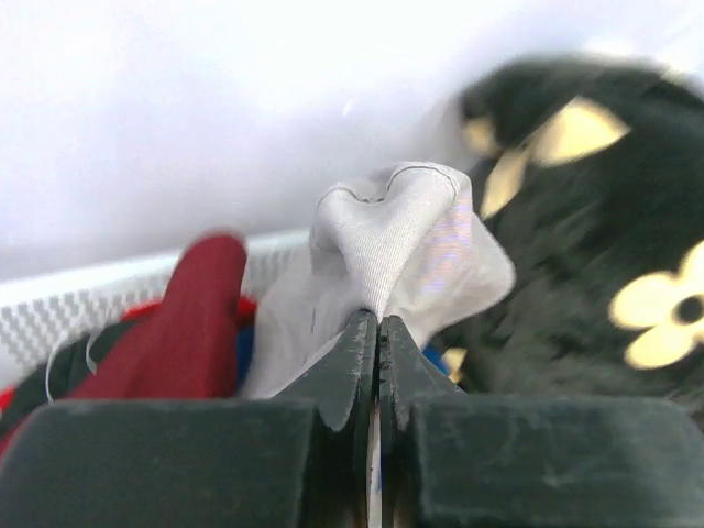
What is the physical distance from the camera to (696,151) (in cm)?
31.5

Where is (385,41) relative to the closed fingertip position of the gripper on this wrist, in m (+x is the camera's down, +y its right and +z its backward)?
(-0.166, 0.016, -0.164)

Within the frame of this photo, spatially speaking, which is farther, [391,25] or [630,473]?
[391,25]

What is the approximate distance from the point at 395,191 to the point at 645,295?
0.853 ft

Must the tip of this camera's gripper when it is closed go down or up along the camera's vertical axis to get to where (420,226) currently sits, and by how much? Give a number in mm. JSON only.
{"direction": "up", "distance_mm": 32}

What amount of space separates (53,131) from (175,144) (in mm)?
77

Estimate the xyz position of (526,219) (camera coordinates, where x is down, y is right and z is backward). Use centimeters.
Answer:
(-3.5, 13.9, -36.9)

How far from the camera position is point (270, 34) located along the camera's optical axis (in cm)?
29.8

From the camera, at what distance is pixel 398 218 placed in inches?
6.30

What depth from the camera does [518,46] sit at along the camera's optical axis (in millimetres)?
329

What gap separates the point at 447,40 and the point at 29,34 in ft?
0.824

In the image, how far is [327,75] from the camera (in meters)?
0.329

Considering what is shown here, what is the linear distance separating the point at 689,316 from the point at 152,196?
1.414ft

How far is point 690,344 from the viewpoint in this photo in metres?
0.343

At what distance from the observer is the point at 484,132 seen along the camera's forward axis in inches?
14.10

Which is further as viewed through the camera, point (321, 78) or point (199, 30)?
point (321, 78)

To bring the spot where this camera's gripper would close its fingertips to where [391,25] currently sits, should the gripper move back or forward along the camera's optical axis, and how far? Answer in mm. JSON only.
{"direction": "forward", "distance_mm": 155}

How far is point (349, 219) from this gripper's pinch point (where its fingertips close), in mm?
37

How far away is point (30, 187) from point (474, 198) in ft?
1.181

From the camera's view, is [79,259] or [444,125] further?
[79,259]

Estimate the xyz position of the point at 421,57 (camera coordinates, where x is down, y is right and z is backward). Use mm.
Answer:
(-143, 49, -328)

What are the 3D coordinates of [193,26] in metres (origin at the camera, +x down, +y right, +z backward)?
(-0.141, -0.094, -0.288)

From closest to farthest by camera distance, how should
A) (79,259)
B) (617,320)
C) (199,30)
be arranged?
1. (199,30)
2. (617,320)
3. (79,259)

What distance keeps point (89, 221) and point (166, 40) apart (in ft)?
0.645

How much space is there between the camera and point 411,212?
16.3 centimetres

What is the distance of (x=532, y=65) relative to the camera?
0.327 m

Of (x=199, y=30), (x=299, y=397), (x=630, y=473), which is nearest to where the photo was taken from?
(x=630, y=473)
